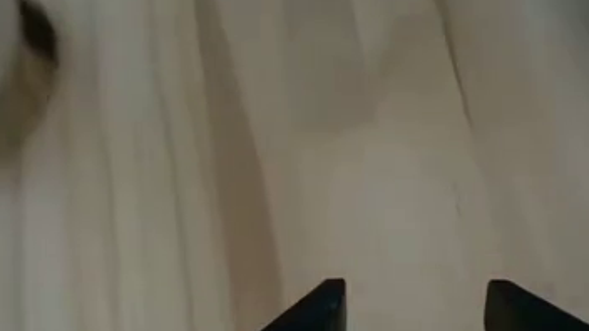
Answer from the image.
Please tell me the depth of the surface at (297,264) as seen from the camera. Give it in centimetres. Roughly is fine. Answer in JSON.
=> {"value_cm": 28}
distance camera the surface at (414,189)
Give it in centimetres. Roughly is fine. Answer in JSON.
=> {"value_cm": 27}
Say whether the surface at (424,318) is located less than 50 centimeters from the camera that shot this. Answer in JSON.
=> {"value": true}
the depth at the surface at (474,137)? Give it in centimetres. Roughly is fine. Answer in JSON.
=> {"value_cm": 27}
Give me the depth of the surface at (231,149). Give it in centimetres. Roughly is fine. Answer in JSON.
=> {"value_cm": 31}
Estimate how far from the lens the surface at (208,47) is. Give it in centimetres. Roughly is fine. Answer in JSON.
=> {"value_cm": 33}
